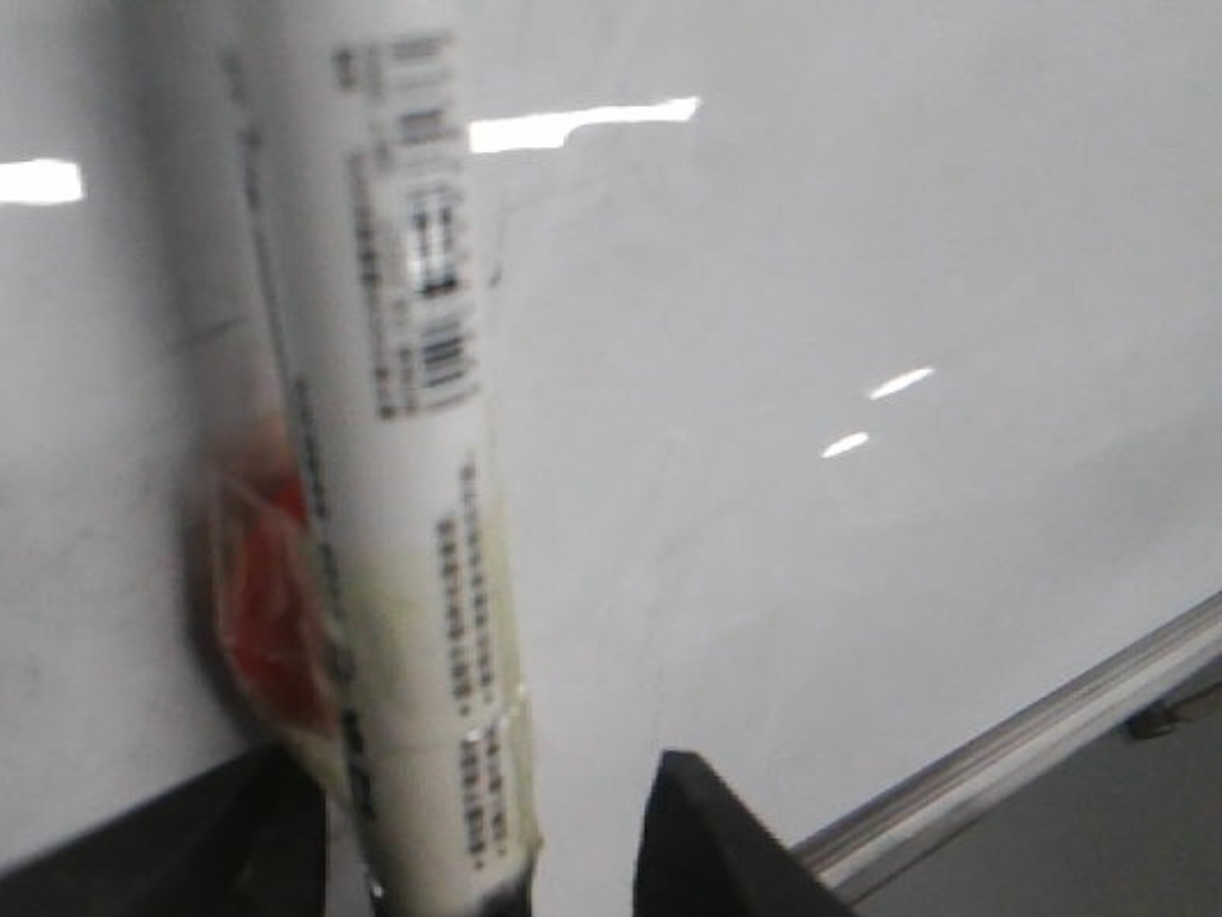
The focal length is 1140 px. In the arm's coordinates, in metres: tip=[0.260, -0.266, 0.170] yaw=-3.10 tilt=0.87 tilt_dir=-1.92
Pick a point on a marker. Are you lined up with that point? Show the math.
Marker: at (356, 125)
Where the gripper would land, going straight down: (480, 832)
Gap right in the picture ≈ -0.037 m
Gap up in the picture ≈ 0.034 m
Picture right, in the arm's axes = (cos(yaw), sin(yaw)) = (cos(-3.10), sin(-3.10)) = (-0.999, -0.042)
Picture up, in the arm's axes = (-sin(yaw), cos(yaw)) = (0.042, -0.999)
Move = gap right × picture right + gap up × picture up = -0.037 × (-0.999, -0.042) + 0.034 × (0.042, -0.999) = (0.038, -0.032) m
Goal = tip + move = (0.260, -0.266) + (0.038, -0.032) = (0.298, -0.298) m
Distance to move = √(0.038² + (-0.032)²) = 0.050 m
Lined up (within 0.02 m)? 0.050 ≥ 0.02, so no
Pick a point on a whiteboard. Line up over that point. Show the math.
Whiteboard: at (969, 195)
Where the gripper would land, going straight down: (480, 832)
Gap right in the picture ≈ 0.059 m
Gap up in the picture ≈ 0.086 m
Picture right, in the arm's axes = (cos(yaw), sin(yaw)) = (cos(-3.10), sin(-3.10)) = (-0.999, -0.042)
Picture up, in the arm's axes = (-sin(yaw), cos(yaw)) = (0.042, -0.999)
Move = gap right × picture right + gap up × picture up = 0.059 × (-0.999, -0.042) + 0.086 × (0.042, -0.999) = (-0.055, -0.088) m
Goal = tip + move = (0.260, -0.266) + (-0.055, -0.088) = (0.205, -0.354) m
Distance to move = √((-0.055)² + (-0.088)²) = 0.104 m
Lined up to begin with (within 0.02 m)? 0.104 ≥ 0.02, so no
